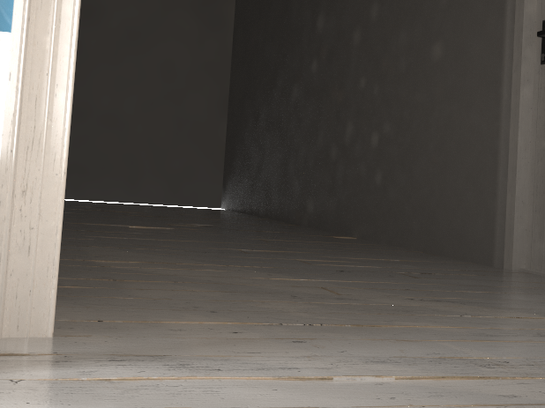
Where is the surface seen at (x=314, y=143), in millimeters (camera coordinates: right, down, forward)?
(310, -455, 5837)

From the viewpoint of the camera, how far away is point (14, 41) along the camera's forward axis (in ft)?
4.78

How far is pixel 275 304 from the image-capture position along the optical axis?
2.19m

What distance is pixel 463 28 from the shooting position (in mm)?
4118

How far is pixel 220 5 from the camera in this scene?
783cm

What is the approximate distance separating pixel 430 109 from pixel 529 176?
2.57ft

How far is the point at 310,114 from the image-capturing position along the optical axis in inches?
233

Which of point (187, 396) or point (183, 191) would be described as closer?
point (187, 396)

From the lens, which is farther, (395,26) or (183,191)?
(183,191)

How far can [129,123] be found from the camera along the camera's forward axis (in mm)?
7576

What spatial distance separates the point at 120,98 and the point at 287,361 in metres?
6.35

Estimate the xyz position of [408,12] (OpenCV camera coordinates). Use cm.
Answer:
(81, -114, 464)

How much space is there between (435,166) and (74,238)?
1974mm

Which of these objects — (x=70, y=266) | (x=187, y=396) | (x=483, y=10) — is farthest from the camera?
(x=483, y=10)

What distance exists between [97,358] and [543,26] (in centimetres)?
300

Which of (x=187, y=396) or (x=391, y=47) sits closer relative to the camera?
(x=187, y=396)

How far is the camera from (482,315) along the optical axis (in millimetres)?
2301

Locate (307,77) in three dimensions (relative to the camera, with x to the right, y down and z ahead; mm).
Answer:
(270, -976, 6020)

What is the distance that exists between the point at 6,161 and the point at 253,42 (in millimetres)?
5978

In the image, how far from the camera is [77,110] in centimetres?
739

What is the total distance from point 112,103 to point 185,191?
1.15m

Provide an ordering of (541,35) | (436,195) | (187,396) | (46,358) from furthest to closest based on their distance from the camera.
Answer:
(436,195)
(541,35)
(46,358)
(187,396)

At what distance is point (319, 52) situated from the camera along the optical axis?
19.1 ft
